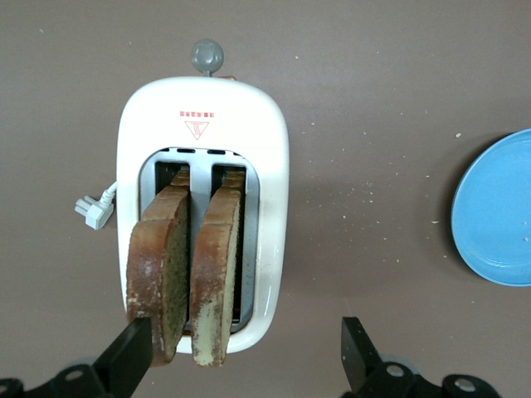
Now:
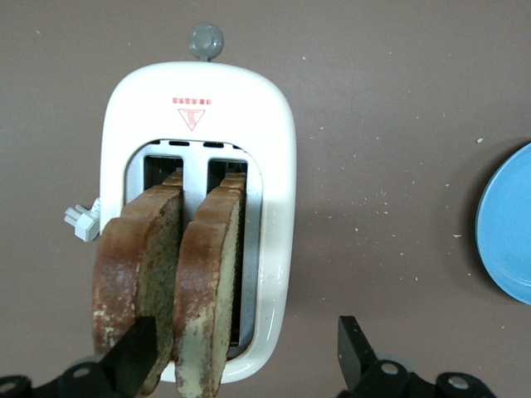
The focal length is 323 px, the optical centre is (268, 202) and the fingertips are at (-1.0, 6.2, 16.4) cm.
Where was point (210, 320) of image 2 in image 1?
[220, 304]
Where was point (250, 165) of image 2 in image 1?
[248, 169]
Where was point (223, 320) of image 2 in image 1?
[227, 302]
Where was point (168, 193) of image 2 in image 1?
[179, 195]
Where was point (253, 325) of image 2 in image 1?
[252, 305]
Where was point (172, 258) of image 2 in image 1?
[182, 250]
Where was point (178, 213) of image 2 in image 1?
[187, 211]
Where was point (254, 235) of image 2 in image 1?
[252, 229]
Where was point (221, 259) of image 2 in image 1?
[227, 255]
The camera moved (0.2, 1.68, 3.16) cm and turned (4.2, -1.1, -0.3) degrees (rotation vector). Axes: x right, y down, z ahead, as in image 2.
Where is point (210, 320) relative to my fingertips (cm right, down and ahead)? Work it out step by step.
Match in image 1: (220, 304)
Lens distortion: small
Corrected for the turn = (220, 304) rotated by (-4.2, 1.1, 0.3) degrees = (225, 330)
Disparity in x = 225 − 210 = 15 px
Pixels from centre = 225 − 268 = -43 px
Depth = (focal length × move right − pixels from centre × move ahead) ÷ disparity = (323 × 0.2 − (-43) × 3.16) ÷ 15 = (64.6 − (-135.88)) ÷ 15 = 200.48 ÷ 15 = 13.4 cm
Right of the camera = (x − centre x) × depth ÷ focal length = (210 − 268) × 13.4 ÷ 323 = -2.4 cm
Down from the camera = (y − centre y) × depth ÷ focal length = (320 − 202) × 13.4 ÷ 323 = 4.9 cm
Offset = (right, down, depth) − fingertips = (-2.4, 4.9, 13.4) − (-1.0, 6.2, 16.4) = (-1.4, -1.3, -3.0) cm
Is that point where the fingertips would close? maybe
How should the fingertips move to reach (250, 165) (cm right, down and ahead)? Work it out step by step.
Match in image 1: (248, 169)
Lens distortion: small
Corrected for the turn = (248, 169) rotated by (-4.2, 1.1, 0.3) degrees = (254, 193)
Disparity in y = 193 − 165 = 28 px
Pixels from centre = 193 − 202 = -9 px
Depth = (focal length × move down − pixels from centre × move ahead) ÷ disparity = (323 × 1.68 − (-9) × 3.16) ÷ 28 = (542.64 − (-28.44)) ÷ 28 = 571.08 ÷ 28 = 20.4 cm
Right of the camera = (x − centre x) × depth ÷ focal length = (250 − 268) × 20.4 ÷ 323 = -1.1 cm
Down from the camera = (y − centre y) × depth ÷ focal length = (165 − 202) × 20.4 ÷ 323 = -2.3 cm
Offset = (right, down, depth) − fingertips = (-1.1, -2.3, 20.4) − (-1.0, 6.2, 16.4) = (-0.1, -8.5, 4.0) cm
Is that point where the fingertips would close? no
